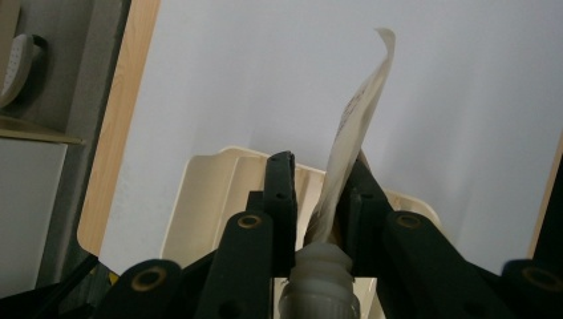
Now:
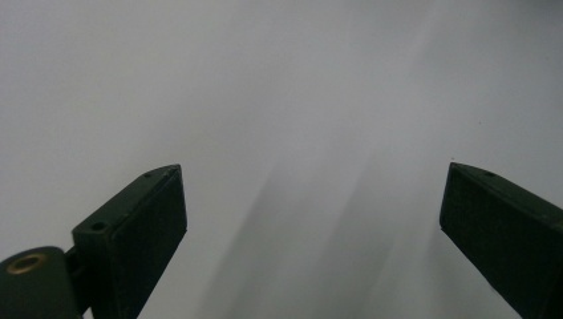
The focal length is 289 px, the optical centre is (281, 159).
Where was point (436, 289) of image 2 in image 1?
[468, 41]
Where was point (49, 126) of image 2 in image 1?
[259, 43]
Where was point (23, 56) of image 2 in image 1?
[219, 15]
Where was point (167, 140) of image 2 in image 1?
[325, 27]
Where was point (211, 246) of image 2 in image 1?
[367, 61]
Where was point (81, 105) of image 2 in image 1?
[270, 27]
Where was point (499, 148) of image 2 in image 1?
out of view
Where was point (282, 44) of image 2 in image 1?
out of view
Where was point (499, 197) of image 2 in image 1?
on the gripper
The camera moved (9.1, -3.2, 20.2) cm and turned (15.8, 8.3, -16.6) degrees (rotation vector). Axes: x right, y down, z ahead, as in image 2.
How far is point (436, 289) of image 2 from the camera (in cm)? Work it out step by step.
In image 1: (468, 41)
Lens distortion: small
With the camera's turn undone = (468, 41) rotated by (-15.8, -8.3, 16.6) degrees = (419, 176)
Parallax in y = 176 − 289 = -113 px
Pixels from centre = 176 − 159 = 17 px
Depth = (focal length × move down − pixels from centre × move ahead) ÷ parallax = (289 × (-3.2) − 17 × 20.2) ÷ (-113) = (-924.8 − 343.4) ÷ (-113) = -1268.2 ÷ (-113) = 11.2 cm
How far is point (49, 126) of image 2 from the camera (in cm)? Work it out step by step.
In image 1: (259, 43)
Lens distortion: small
With the camera's turn undone = (259, 43) rotated by (-15.8, -8.3, 16.6) degrees = (241, 119)
Parallax in x = 241 − 49 = 192 px
Pixels from centre = 241 − 281 = -40 px
Depth = (focal length × move right − pixels from centre × move ahead) ÷ parallax = (289 × 9.1 − (-40) × 20.2) ÷ 192 = (2629.9 − (-808)) ÷ 192 = 3437.9 ÷ 192 = 17.9 cm
